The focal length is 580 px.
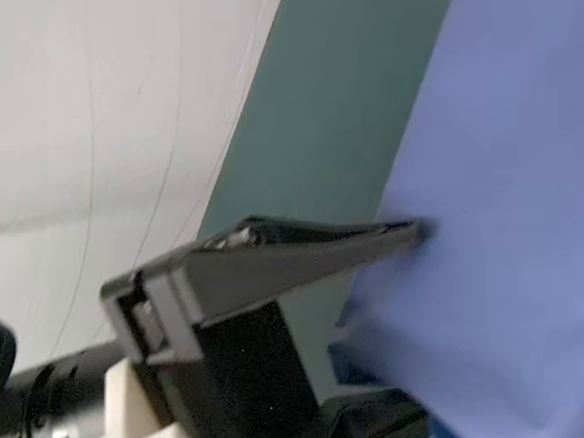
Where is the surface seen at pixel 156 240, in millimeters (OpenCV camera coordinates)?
(-154, 29, 752)

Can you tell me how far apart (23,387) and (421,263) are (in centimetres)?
15.7

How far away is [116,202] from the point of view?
733 millimetres

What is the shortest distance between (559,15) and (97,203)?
62.5 centimetres

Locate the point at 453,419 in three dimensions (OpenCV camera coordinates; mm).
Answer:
(44, 50, 145)

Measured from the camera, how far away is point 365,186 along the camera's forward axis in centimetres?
40.7

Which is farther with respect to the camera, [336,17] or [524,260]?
[336,17]

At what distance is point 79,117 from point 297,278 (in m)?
0.581

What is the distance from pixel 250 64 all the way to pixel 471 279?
654mm

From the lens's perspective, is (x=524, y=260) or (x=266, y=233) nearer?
(x=524, y=260)

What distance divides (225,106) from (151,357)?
0.600 metres

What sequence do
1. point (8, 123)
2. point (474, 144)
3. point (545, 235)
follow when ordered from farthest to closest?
point (8, 123)
point (474, 144)
point (545, 235)

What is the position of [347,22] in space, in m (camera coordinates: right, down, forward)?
(0.055, -0.160, 0.541)

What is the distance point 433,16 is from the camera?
41.0 cm

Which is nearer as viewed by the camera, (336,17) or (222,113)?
(336,17)

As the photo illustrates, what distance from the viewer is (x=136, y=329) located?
201 millimetres

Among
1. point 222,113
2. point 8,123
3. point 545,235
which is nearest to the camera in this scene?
point 545,235

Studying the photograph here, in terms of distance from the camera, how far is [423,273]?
187 mm

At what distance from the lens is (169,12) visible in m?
0.745

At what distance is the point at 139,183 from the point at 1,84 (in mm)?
157

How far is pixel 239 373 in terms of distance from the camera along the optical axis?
0.671ft

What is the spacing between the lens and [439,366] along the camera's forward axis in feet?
0.532

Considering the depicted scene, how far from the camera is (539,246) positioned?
0.482 feet
